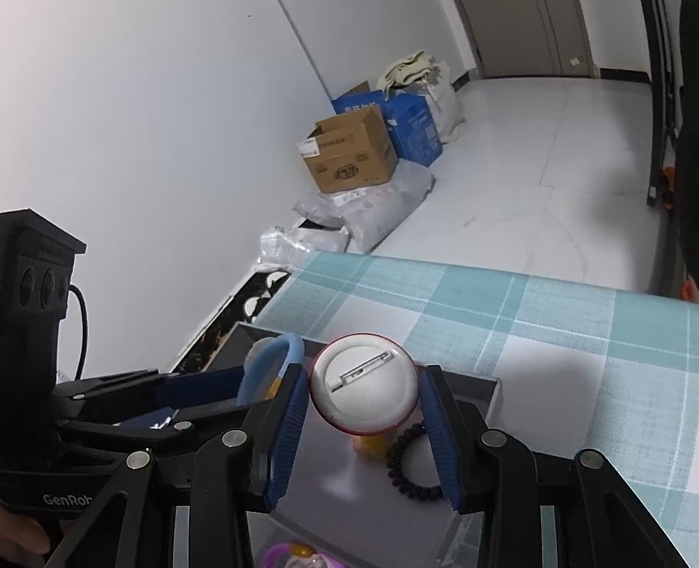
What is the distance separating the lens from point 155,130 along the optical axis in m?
0.757

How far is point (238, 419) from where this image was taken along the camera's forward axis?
11.8cm

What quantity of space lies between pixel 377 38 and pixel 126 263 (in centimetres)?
142.5

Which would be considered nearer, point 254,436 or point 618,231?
point 254,436

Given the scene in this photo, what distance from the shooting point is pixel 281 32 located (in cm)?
94.0

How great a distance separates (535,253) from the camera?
764 millimetres

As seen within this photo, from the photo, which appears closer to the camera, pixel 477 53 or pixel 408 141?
pixel 408 141

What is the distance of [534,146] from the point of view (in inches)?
43.46

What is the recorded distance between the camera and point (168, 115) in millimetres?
770

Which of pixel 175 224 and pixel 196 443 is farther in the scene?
pixel 175 224

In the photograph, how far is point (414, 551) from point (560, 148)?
4.454 ft

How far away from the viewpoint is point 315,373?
0.123m

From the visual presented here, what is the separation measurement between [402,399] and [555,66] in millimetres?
2419

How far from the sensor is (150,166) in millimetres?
777

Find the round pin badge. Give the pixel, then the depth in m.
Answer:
(363,387), 0.119 m

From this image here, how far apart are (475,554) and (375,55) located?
5.514ft

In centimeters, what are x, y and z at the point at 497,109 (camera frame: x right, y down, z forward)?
(76.6, -92.6, 147.2)

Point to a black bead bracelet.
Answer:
[410,468]

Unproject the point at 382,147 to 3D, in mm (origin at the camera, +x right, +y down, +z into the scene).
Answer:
(103, -437, 1012)
